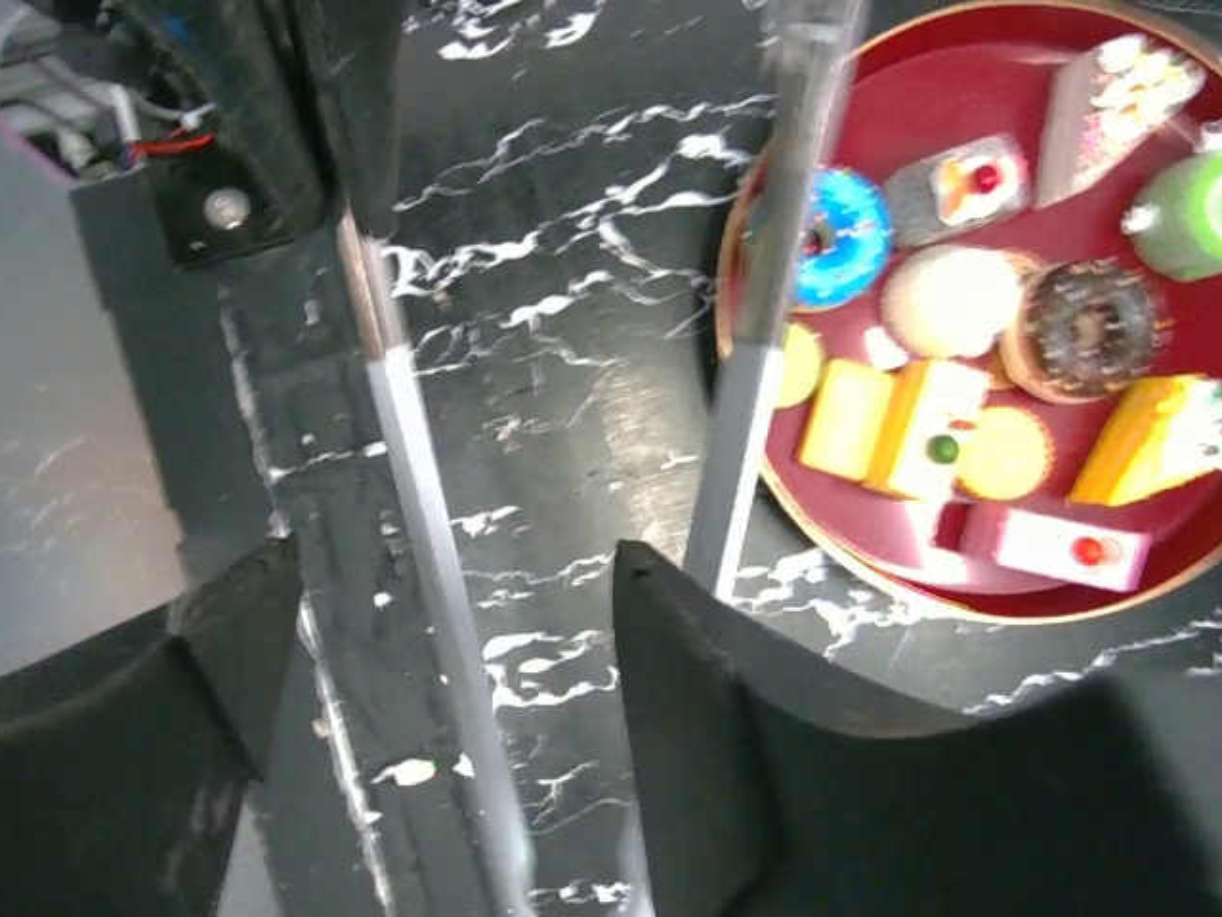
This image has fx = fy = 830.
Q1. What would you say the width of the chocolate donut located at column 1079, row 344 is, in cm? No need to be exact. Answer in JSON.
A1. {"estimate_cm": 7}

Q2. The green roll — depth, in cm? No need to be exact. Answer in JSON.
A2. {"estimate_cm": 38}

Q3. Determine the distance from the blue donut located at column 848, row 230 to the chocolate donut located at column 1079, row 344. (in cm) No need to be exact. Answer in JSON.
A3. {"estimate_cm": 12}

